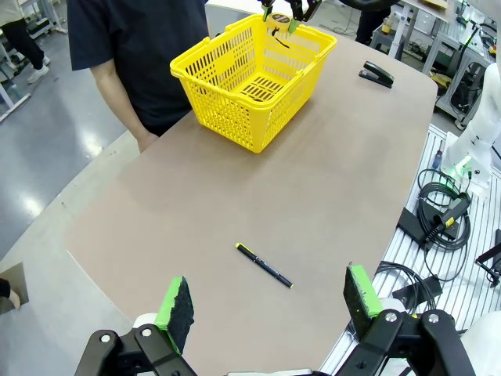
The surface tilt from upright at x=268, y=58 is 10°.
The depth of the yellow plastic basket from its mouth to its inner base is 18.5 centimetres.
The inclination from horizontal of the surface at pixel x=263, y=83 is 2°.
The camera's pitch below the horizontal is 58°.
